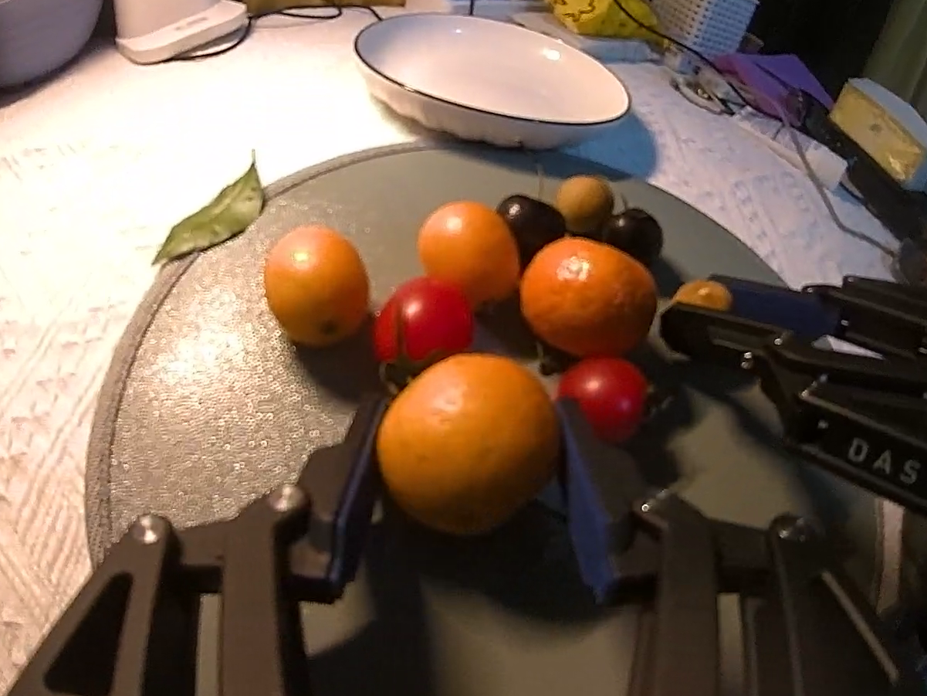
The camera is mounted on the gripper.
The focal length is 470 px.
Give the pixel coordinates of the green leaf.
(215, 215)
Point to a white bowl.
(493, 72)
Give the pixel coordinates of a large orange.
(586, 297)
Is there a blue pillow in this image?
No
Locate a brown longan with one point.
(703, 297)
